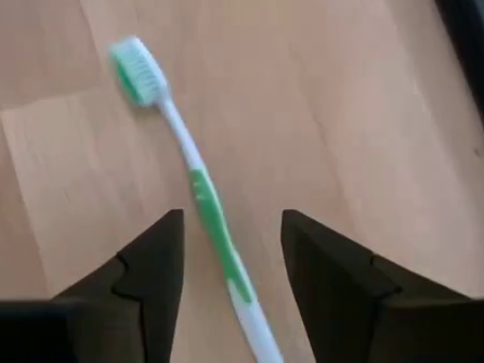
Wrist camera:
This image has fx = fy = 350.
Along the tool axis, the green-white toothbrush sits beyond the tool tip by 2.6 inches.
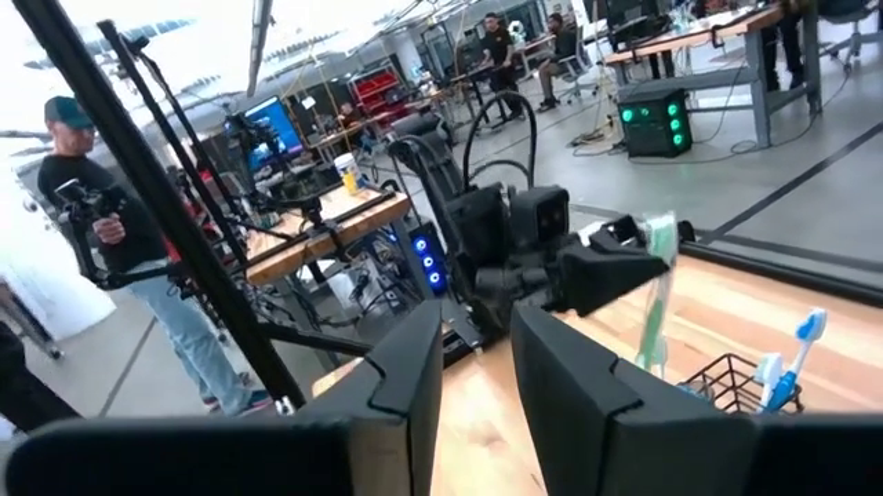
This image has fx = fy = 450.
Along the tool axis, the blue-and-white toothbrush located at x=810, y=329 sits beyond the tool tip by 9.3 inches.
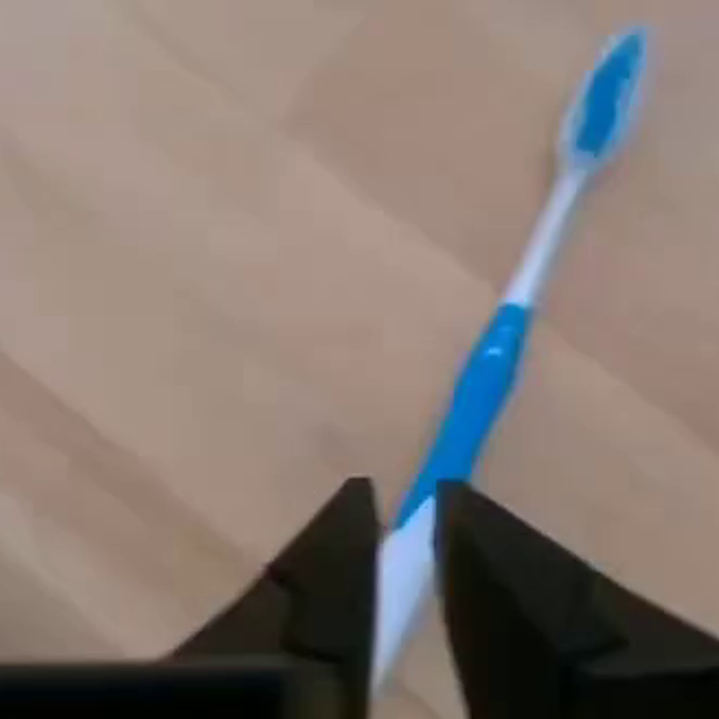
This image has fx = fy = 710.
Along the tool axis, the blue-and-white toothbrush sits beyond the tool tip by 3.2 inches.
